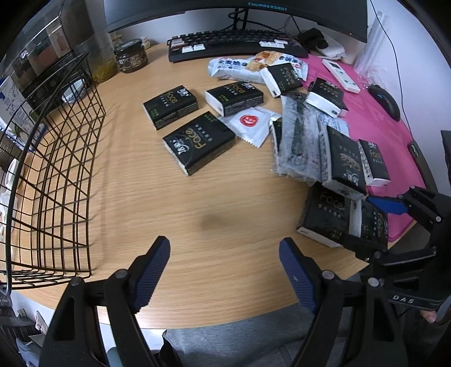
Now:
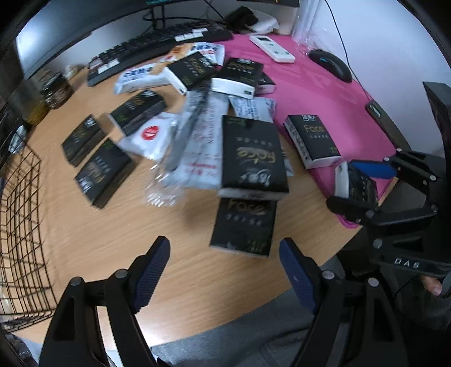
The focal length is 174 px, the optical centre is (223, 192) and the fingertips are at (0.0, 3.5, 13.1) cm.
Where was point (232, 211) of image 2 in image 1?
[322, 202]
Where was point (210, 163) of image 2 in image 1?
[314, 159]
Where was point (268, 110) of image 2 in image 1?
[348, 131]
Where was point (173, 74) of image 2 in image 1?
[272, 77]
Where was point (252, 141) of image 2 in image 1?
[347, 151]
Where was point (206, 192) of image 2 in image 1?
[301, 182]
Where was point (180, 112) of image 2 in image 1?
[280, 111]
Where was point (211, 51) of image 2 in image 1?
[298, 66]
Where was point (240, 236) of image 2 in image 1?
[327, 224]
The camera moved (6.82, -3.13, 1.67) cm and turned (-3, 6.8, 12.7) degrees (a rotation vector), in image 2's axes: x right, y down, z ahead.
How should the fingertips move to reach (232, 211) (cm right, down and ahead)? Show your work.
In image 1: (322, 202)
Lens distortion: too large to triangulate
Estimated depth ≈ 13.9 cm
Right of the camera = (x - centre x) * depth / focal length = (232 - 223) * 13.9 / 174 = 0.7 cm
Down from the camera = (y - centre y) * depth / focal length = (211 - 192) * 13.9 / 174 = 1.5 cm
Offset = (right, down, depth) - fingertips = (0.7, 1.5, 13.9) - (0.0, 3.5, 13.1) = (0.7, -2.0, 0.8) cm
Between the fingers? maybe
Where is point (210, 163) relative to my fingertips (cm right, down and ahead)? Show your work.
In image 1: (314, 159)
Lens distortion: too large to triangulate
Estimated depth ≈ 13.4 cm
Right of the camera = (x - centre x) * depth / focal length = (210 - 223) * 13.4 / 174 = -1.0 cm
Down from the camera = (y - centre y) * depth / focal length = (163 - 192) * 13.4 / 174 = -2.2 cm
Offset = (right, down, depth) - fingertips = (-1.0, -2.2, 13.4) - (0.0, 3.5, 13.1) = (-1.0, -5.7, 0.3) cm
Between the fingers? no
